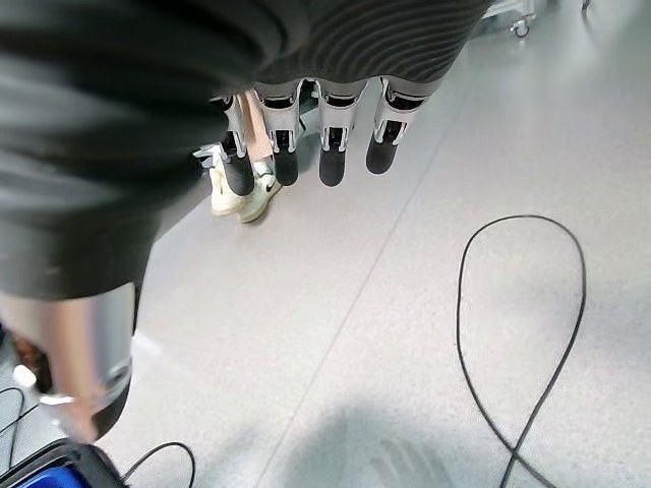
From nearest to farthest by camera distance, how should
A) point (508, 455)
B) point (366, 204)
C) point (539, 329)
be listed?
point (508, 455) → point (539, 329) → point (366, 204)

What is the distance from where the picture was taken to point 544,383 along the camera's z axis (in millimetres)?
471

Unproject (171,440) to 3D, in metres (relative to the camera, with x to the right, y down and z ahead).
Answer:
(-0.277, 0.369, 0.646)

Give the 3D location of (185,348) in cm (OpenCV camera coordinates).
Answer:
(-31.3, 23.0, 81.4)

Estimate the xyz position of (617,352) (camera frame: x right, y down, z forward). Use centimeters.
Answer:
(44.9, 13.8, 45.9)

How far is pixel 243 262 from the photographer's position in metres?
0.962

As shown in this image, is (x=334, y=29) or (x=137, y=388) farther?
(x=137, y=388)

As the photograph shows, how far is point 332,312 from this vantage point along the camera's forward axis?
707 mm

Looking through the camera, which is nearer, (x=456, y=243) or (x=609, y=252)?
(x=609, y=252)

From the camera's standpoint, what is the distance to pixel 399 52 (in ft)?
0.247

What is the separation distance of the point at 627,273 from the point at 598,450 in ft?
0.971

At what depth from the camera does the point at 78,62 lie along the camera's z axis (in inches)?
1.45

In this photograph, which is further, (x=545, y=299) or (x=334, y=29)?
(x=545, y=299)

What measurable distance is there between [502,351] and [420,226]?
0.341m

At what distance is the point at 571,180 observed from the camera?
2.257 feet

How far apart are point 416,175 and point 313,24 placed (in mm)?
917

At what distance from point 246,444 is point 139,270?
2.027 feet

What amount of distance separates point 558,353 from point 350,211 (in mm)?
575

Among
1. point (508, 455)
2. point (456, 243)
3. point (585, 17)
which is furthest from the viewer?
point (585, 17)

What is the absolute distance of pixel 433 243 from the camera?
2.362ft

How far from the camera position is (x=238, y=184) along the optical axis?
0.545ft

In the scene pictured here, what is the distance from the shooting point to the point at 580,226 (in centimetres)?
60.8

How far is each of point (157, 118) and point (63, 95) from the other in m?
0.011
